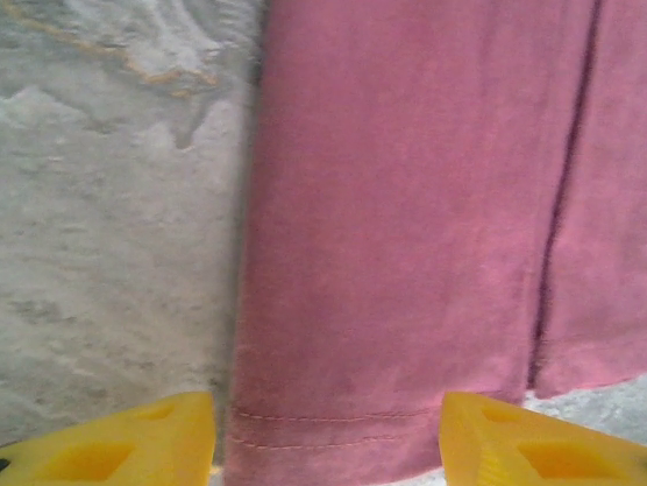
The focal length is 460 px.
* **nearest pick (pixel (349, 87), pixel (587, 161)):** pixel (349, 87)
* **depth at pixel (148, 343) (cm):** 9.7
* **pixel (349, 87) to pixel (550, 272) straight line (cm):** 10.3
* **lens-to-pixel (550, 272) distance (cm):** 16.2
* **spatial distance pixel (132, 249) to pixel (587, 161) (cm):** 15.6
